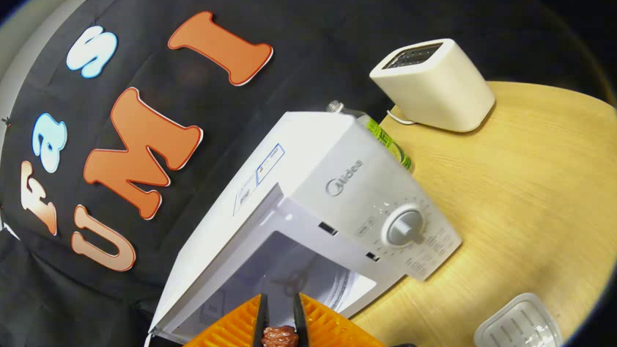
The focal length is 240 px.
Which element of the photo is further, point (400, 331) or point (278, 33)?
point (278, 33)

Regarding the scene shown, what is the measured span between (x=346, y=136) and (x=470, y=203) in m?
0.269

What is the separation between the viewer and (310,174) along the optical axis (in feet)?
0.536

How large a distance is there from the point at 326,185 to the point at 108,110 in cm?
71.9

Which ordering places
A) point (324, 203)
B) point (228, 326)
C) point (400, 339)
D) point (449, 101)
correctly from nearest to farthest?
point (228, 326) → point (324, 203) → point (400, 339) → point (449, 101)

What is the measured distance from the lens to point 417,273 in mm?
236

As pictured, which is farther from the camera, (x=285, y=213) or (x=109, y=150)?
(x=109, y=150)

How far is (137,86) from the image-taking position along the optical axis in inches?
19.65

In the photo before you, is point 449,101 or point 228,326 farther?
point 449,101

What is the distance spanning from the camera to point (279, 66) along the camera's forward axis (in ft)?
2.001

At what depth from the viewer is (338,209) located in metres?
0.180

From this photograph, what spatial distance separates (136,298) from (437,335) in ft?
3.946

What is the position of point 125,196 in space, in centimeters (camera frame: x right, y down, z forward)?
(-57.7, 7.3, 57.2)

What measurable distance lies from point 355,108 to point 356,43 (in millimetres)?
252

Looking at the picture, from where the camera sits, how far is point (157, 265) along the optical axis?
2.291ft

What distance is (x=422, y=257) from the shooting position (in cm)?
22.7

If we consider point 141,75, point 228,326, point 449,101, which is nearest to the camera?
point 228,326

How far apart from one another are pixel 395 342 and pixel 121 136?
83.5 cm

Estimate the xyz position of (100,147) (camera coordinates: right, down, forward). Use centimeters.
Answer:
(-63.4, -11.0, 50.4)

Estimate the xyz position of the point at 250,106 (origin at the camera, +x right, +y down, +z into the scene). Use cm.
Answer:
(-15.8, -21.8, 62.4)

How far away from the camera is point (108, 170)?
0.530m

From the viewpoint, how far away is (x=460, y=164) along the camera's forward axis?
0.358m

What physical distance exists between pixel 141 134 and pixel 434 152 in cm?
75.4
